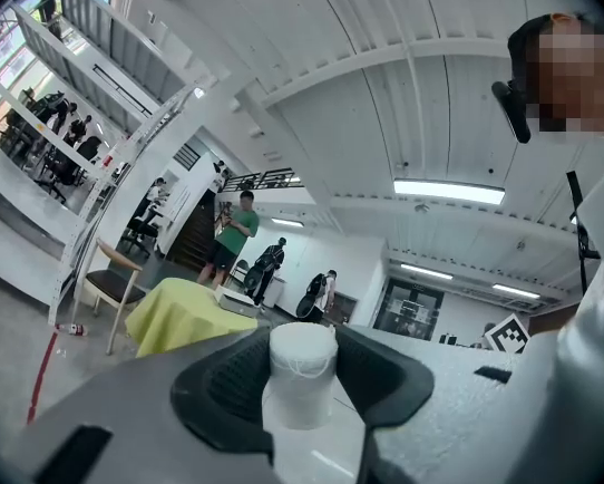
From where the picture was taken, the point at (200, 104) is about one hundred twenty-one centimetres away.
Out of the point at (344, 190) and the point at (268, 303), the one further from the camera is the point at (268, 303).
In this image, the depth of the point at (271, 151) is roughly eight hundred ten centimetres.
